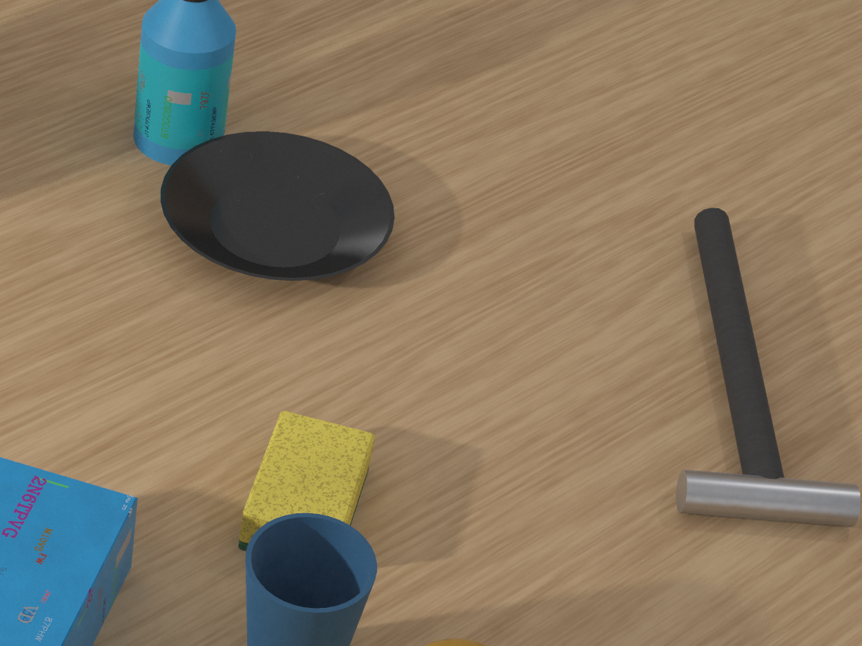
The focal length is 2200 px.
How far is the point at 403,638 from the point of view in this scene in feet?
4.10

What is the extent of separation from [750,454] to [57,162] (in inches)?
20.38

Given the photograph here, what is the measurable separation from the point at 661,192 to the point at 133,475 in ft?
1.60

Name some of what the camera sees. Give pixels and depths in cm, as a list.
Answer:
- plate (277, 206): 151.4 cm
- sponge (308, 472): 129.0 cm

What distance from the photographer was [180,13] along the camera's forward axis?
1470 mm

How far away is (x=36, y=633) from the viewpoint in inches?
44.75

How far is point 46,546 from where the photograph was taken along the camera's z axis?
1181 mm

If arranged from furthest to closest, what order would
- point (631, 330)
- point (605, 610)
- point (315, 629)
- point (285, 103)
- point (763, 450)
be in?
point (285, 103), point (631, 330), point (763, 450), point (605, 610), point (315, 629)

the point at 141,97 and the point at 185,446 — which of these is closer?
the point at 185,446

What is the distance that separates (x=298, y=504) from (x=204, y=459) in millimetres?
89

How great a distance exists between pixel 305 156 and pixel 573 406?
278 millimetres

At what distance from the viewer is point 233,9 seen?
1689 mm

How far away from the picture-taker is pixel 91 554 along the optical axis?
3.878 feet

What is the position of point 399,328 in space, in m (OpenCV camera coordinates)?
(-0.021, 0.004, 1.446)

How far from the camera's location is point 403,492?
133.5 centimetres

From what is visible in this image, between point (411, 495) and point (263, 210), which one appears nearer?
point (411, 495)

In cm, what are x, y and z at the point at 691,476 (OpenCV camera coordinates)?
(16.0, 9.4, 134.6)

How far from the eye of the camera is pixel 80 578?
3.833 ft
